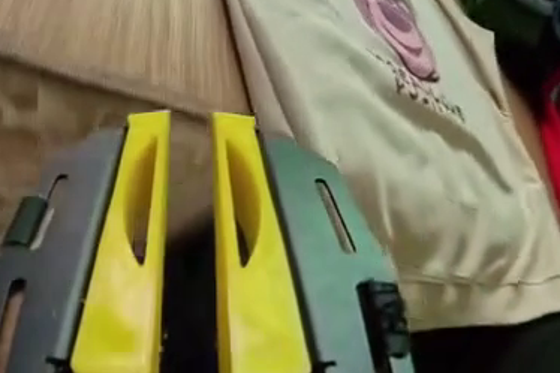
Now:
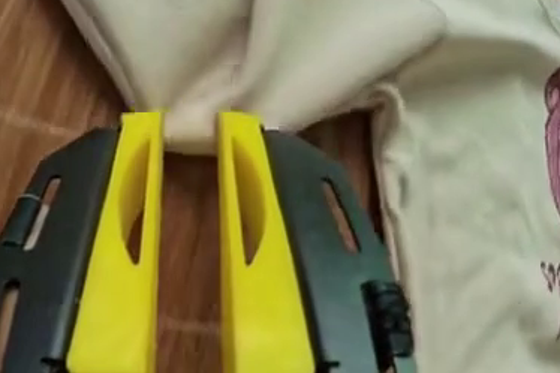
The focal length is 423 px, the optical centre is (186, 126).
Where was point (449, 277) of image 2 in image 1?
[267, 43]
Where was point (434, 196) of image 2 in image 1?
out of view
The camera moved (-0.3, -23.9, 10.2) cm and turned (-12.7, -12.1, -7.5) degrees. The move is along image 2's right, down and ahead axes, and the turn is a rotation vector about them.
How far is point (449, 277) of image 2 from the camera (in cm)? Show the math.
In image 1: (267, 43)
Lens distortion: too large to triangulate
Depth ~ 23.2 cm
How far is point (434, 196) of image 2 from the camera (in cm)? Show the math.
In image 1: out of view, so can't triangulate
Depth ~ 24.1 cm
